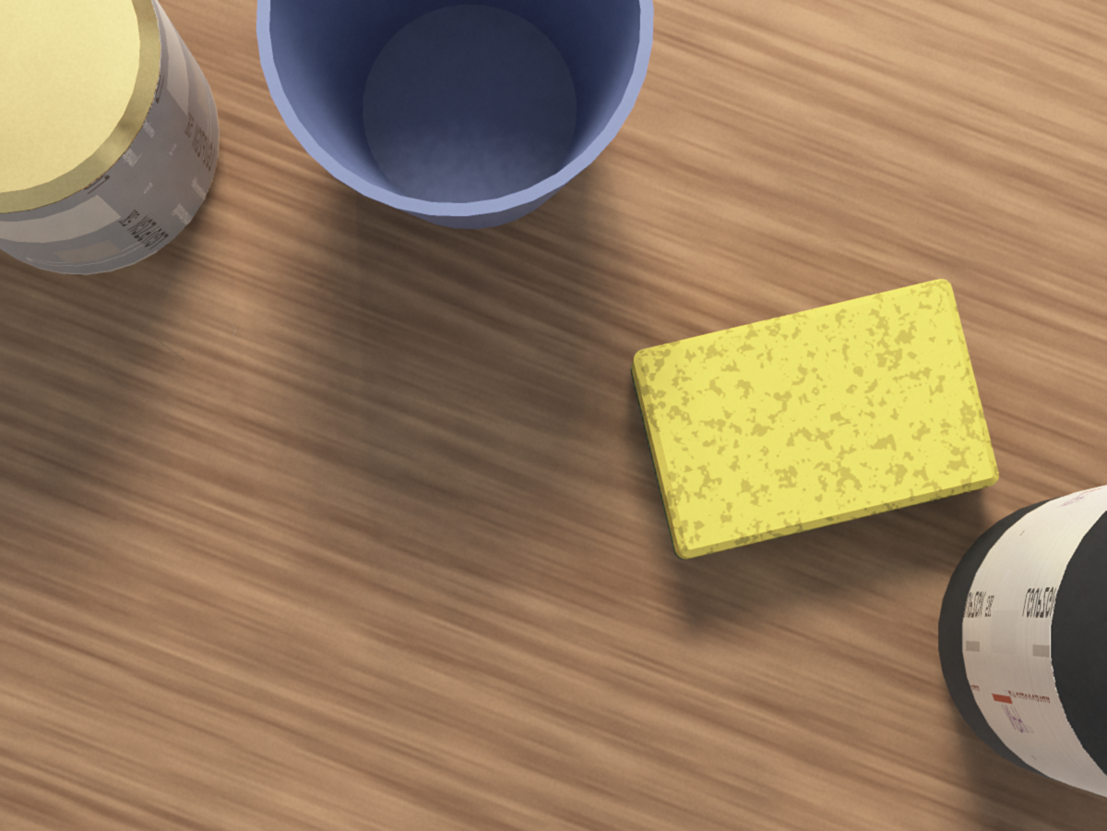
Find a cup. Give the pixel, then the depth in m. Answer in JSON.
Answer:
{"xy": [455, 95], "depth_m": 0.670}

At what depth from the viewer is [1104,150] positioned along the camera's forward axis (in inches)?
26.49

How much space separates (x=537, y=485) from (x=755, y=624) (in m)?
0.070

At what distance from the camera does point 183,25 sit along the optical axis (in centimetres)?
67.6

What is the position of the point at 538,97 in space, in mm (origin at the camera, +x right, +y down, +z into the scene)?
(-4, -86, 670)

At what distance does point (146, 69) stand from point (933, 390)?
0.218 m

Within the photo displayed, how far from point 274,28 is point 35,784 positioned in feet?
0.720

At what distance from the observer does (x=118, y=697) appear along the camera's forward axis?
661 millimetres

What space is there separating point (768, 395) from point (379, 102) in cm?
13.4

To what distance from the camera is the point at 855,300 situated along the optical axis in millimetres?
642

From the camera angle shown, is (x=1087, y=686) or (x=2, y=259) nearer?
(x=1087, y=686)

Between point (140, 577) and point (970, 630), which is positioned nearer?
point (970, 630)

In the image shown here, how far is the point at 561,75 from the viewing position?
670 millimetres

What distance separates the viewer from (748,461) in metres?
0.637

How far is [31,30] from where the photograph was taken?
564 mm

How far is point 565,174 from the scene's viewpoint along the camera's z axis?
0.566 meters

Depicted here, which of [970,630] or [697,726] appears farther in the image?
[697,726]

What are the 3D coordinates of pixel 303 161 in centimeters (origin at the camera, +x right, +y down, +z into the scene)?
(-6.8, -6.9, 67.3)
